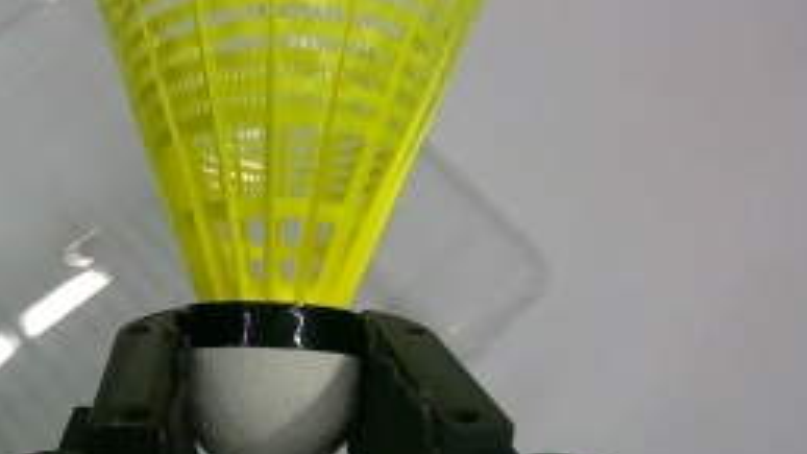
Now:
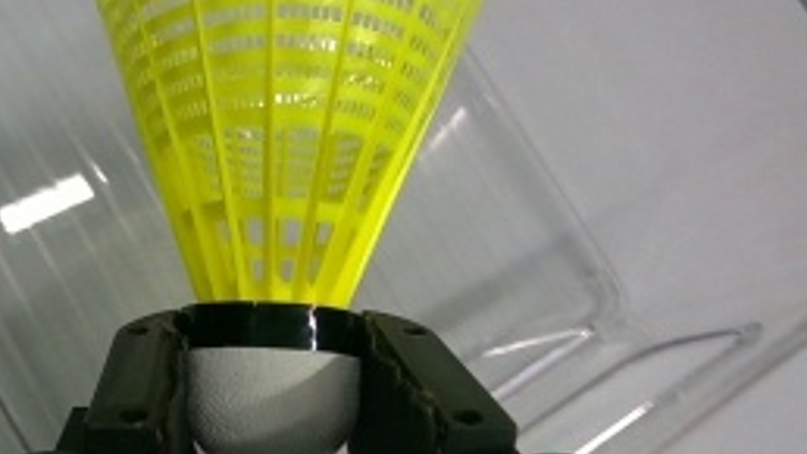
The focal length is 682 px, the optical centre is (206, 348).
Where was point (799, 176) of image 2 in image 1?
[570, 208]
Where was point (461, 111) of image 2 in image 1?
hidden
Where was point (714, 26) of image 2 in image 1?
[480, 114]
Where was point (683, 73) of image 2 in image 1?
[463, 156]
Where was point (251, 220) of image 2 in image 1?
moved
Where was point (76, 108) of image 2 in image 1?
[32, 301]
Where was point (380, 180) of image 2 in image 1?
moved
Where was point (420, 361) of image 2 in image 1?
on the gripper
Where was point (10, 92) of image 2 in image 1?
out of view
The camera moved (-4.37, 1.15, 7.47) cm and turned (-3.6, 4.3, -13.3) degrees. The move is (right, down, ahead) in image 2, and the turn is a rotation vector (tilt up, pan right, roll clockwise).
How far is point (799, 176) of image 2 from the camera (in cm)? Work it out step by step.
Match in image 1: (570, 208)
Lens distortion: small
With the camera's turn undone = (570, 208) rotated by (3.6, -4.3, 13.3) degrees = (537, 249)
Shift in x = 537 − 799 = -262 px
Pixels from centre = 537 − 206 = 331 px
Depth = (focal length × move right − pixels from centre × move ahead) ÷ shift = (682 × (-4.37) − 331 × 7.47) ÷ (-262) = (-2980.34 − 2472.57) ÷ (-262) = -5452.91 ÷ (-262) = 20.8 cm
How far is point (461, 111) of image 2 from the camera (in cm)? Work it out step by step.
Match in image 1: hidden, so can't triangulate
Estimated depth ≈ 19.2 cm
